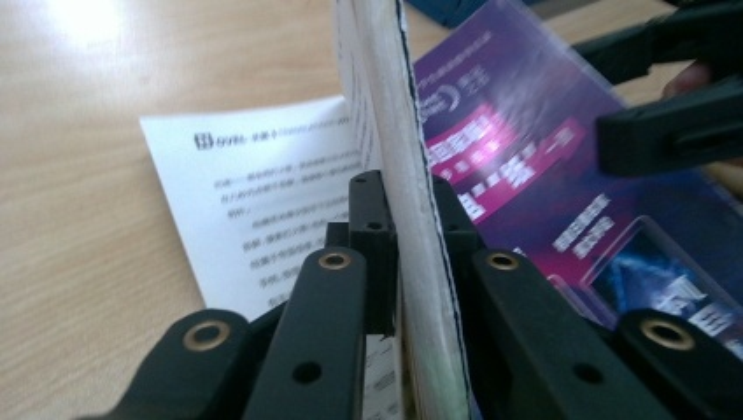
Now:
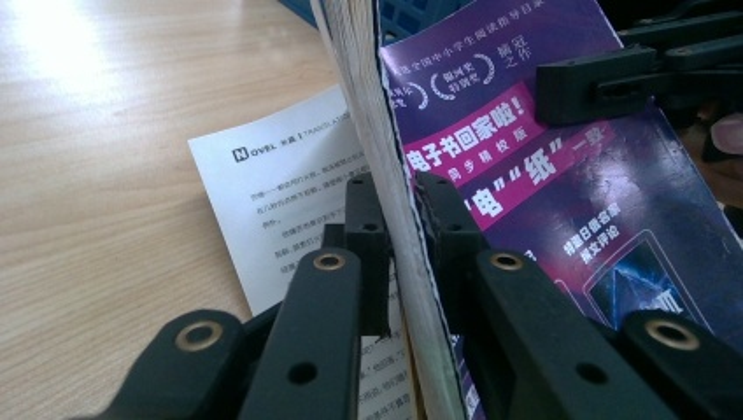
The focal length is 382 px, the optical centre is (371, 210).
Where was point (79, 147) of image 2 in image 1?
[47, 81]
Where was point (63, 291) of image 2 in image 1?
[19, 243]
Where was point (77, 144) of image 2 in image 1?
[45, 77]
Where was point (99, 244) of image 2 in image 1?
[64, 189]
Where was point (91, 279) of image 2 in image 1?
[53, 229]
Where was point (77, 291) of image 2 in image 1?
[35, 243]
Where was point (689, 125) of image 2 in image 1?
out of view
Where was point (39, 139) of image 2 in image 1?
out of view
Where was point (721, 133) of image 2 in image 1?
out of view
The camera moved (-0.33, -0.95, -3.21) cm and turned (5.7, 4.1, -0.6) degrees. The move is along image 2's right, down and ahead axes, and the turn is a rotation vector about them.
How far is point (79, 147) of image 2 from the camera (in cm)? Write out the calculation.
Match in image 1: (47, 81)
Lens distortion: small
Without the rotation = (47, 81) rotated by (-5.7, -4.1, 0.6) degrees = (9, 112)
Disparity in x = 9 - 79 = -70 px
Pixels from centre = 9 - 371 = -362 px
Depth = (focal length * move right - pixels from centre * move ahead) / disparity = (382 * (-0.33) - (-362) * (-3.21)) / (-70) = (-126.06 - 1162.02) / (-70) = -1288.08 / (-70) = 18.4 cm
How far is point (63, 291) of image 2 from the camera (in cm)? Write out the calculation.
Match in image 1: (19, 243)
Lens distortion: small
Without the rotation = (19, 243) rotated by (-5.7, -4.1, 0.6) degrees = (-41, 281)
Disparity in x = -41 - 63 = -104 px
Pixels from centre = -41 - 371 = -412 px
Depth = (focal length * move right - pixels from centre * move ahead) / disparity = (382 * (-0.33) - (-412) * (-3.21)) / (-104) = (-126.06 - 1322.52) / (-104) = -1448.58 / (-104) = 13.9 cm
